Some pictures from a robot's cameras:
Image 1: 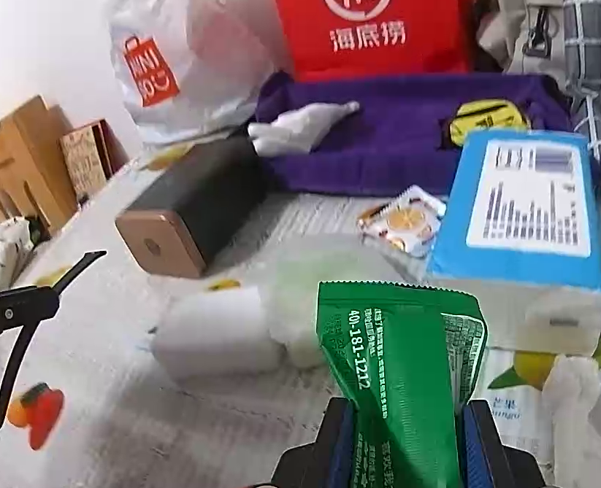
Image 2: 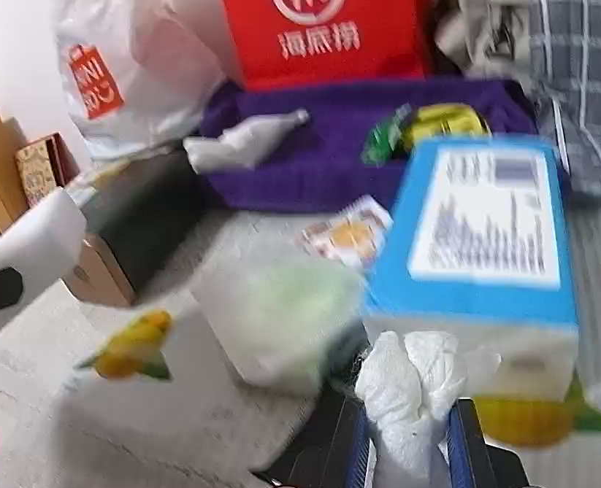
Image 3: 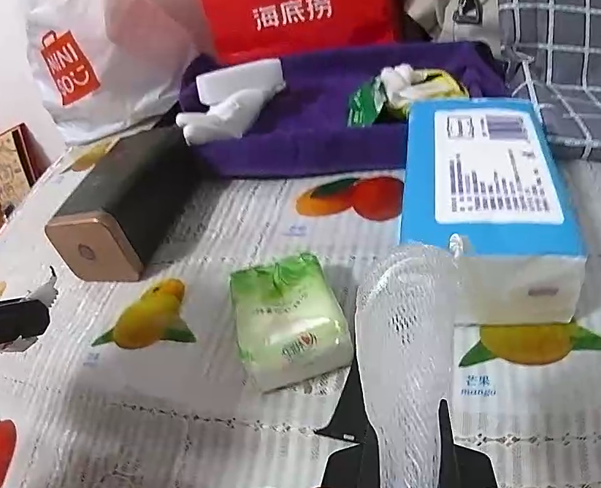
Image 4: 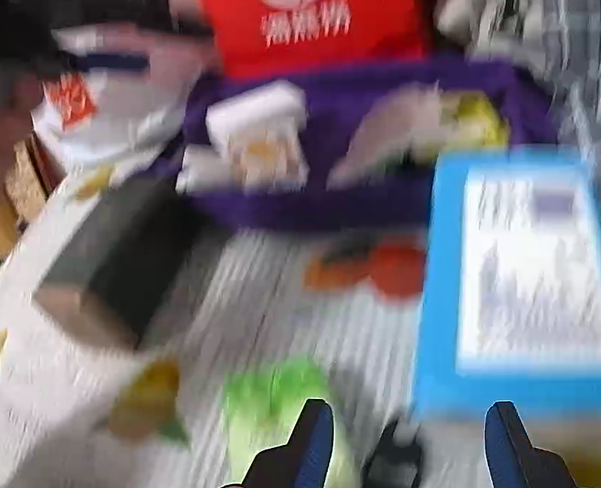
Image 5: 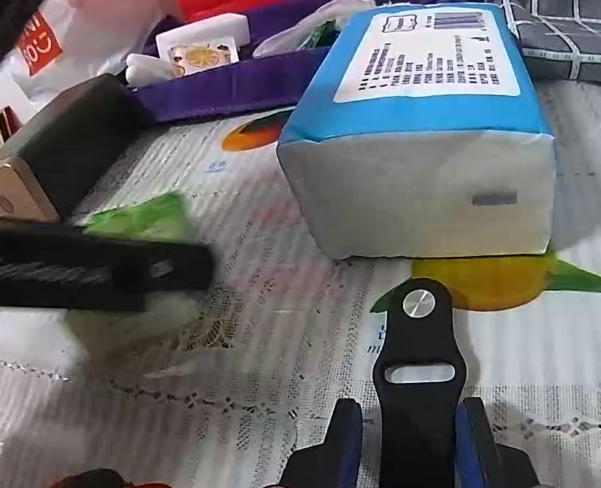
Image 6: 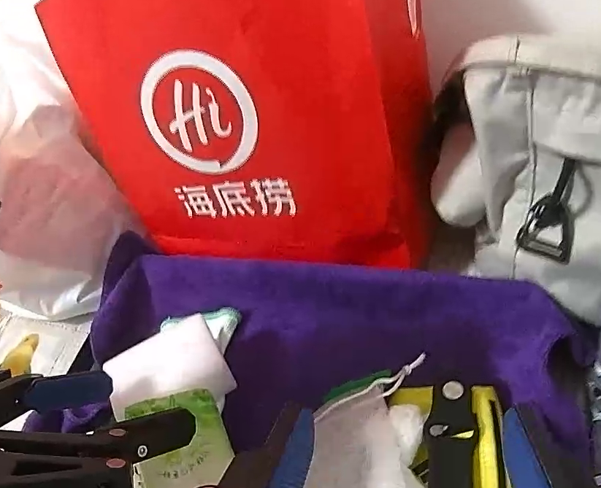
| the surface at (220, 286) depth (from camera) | 34.4cm. |
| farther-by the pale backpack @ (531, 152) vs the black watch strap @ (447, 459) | 3.6cm. |
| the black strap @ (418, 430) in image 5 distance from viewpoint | 10.9cm. |
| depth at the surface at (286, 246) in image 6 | 31.3cm. |
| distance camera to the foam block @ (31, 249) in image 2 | 19.4cm. |
